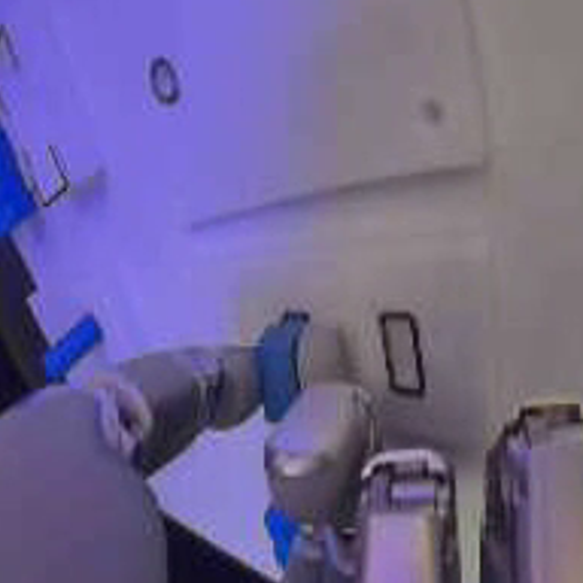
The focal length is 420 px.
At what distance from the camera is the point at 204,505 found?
300 mm

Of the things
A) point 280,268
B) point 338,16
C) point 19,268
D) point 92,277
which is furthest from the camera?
point 19,268

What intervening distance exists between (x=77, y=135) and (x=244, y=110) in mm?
99

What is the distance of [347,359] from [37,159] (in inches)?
6.50

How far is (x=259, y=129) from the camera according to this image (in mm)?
120

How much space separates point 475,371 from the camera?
0.114m

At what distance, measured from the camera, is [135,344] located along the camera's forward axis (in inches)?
9.06

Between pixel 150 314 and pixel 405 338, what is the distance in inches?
5.42

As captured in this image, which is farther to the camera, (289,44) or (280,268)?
(280,268)

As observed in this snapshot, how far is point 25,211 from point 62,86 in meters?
0.101

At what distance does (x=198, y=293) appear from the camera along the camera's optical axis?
177mm

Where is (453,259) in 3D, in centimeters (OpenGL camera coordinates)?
(4.3, 0.8, -10.8)

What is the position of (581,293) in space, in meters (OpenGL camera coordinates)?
(0.072, 0.004, -0.091)

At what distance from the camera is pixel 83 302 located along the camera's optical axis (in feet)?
0.830

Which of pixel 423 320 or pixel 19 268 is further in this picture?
pixel 19 268

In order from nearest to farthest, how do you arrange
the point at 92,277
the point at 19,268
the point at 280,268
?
the point at 280,268
the point at 92,277
the point at 19,268

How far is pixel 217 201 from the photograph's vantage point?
0.464ft

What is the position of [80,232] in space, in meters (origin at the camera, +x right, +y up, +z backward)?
(-0.122, 0.032, -0.224)

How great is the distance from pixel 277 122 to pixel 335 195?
24 mm

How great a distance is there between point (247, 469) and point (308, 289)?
0.411ft

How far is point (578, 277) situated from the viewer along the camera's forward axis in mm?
90

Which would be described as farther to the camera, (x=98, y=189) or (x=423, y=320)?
(x=98, y=189)

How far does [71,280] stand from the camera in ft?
0.837
